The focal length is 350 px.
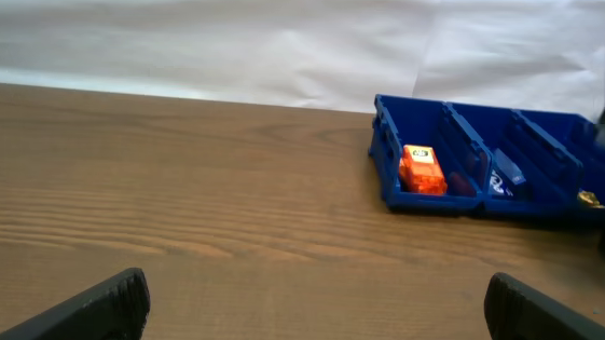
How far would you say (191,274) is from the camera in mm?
304

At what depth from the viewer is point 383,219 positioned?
1.272ft

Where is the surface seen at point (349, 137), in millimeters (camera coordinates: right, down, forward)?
(74, -51, 544)

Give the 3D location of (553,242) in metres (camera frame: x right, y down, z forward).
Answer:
(0.276, 0.079, 0.376)

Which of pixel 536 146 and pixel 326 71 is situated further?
pixel 326 71

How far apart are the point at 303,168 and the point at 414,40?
28.4 centimetres

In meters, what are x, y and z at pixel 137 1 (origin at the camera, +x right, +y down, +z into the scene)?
(-0.253, -0.258, 0.532)

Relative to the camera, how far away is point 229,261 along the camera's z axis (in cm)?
31.9

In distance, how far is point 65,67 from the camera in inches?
23.21

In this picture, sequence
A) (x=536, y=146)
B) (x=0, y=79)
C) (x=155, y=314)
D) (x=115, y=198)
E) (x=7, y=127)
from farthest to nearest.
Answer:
1. (x=0, y=79)
2. (x=7, y=127)
3. (x=536, y=146)
4. (x=115, y=198)
5. (x=155, y=314)

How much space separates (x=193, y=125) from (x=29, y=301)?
31.6cm

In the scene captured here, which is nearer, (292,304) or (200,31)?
(292,304)

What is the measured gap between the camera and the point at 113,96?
59.5 cm

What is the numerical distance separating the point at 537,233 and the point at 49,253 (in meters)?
0.493

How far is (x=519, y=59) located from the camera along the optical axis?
56.6 cm

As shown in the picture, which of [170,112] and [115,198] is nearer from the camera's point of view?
[115,198]

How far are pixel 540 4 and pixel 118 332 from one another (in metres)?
0.661

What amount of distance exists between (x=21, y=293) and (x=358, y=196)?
0.327 metres

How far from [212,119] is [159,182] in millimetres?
178

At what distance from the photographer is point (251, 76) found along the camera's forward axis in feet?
1.941

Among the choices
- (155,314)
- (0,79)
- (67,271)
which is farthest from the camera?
(0,79)

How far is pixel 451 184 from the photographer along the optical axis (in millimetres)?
416

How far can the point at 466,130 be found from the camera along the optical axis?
402 millimetres
